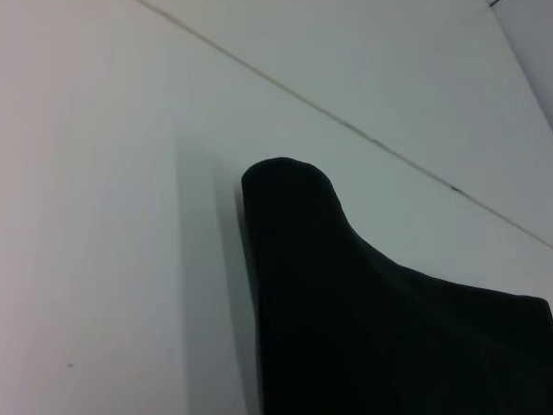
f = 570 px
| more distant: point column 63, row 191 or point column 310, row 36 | point column 310, row 36 |
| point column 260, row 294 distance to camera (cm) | 24 |
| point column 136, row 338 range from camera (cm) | 18 |
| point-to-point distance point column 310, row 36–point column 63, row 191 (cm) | 26 |
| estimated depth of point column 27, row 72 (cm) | 20 |
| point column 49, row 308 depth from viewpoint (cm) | 17 |
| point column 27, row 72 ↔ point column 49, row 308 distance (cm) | 9 |
